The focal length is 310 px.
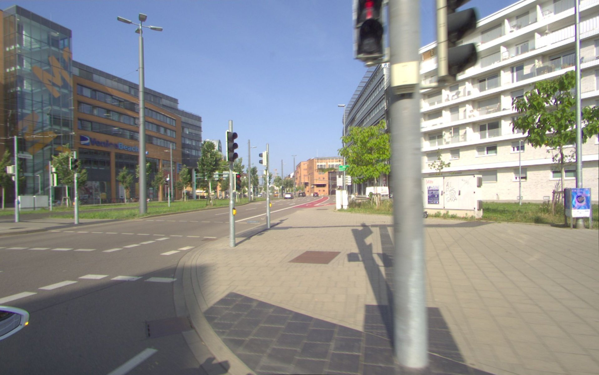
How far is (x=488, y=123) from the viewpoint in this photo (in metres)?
38.0

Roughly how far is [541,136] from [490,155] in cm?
2923

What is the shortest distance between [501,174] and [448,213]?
28.7m

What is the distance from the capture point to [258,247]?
847 centimetres

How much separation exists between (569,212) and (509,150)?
3018cm

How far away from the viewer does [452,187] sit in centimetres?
1380

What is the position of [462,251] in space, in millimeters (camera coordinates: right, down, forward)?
(3731, 1278, 7011)

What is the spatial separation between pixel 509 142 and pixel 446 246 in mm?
35139

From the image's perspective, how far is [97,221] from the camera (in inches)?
630

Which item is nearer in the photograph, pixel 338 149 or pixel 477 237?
pixel 477 237

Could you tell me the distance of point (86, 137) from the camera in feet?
194

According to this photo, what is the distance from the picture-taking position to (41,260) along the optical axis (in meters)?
6.99

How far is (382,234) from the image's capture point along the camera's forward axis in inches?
390

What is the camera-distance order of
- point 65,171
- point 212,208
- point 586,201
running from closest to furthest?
point 586,201 → point 212,208 → point 65,171

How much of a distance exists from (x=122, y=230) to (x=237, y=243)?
20.1ft

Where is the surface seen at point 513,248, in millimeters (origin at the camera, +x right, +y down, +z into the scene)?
(4974, 1240, 7118)

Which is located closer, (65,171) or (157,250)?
(157,250)

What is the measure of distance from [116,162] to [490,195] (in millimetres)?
68821

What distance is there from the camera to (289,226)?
1329cm

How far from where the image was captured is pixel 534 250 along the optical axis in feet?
22.5

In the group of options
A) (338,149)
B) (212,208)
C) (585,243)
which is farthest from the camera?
(212,208)

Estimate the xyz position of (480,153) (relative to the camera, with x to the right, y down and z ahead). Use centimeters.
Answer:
(2258, -476, 3834)
